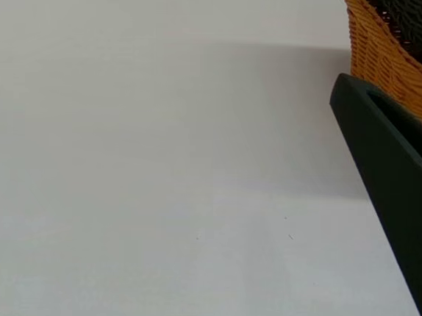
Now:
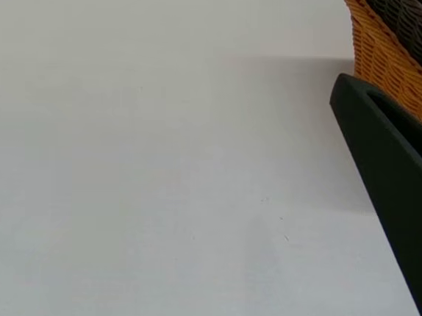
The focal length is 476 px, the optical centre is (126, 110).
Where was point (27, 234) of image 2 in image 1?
[28, 234]
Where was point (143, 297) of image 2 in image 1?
[144, 297]
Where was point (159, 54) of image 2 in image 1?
[160, 52]
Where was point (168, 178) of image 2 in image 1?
[169, 177]
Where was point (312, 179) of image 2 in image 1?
[312, 178]
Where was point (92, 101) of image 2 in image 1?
[92, 99]
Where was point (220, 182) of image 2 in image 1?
[221, 181]
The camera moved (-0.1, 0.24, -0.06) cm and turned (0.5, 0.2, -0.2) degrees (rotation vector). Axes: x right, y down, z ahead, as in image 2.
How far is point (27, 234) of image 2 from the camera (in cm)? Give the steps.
Match in image 1: (28, 234)
Lens distortion: small
Without the rotation = (28, 234) rotated by (-0.5, -0.2, 0.2) degrees = (26, 238)
Shift in y = 238 - 234 = 4 px, too small to triangulate
Estimated depth ≈ 32.7 cm
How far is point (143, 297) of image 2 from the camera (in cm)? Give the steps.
Match in image 1: (144, 297)
Lens distortion: small
Without the rotation = (144, 297) rotated by (-0.5, -0.2, 0.2) degrees = (142, 302)
Shift in y = 302 - 297 = 5 px, too small to triangulate
Estimated depth ≈ 29.9 cm
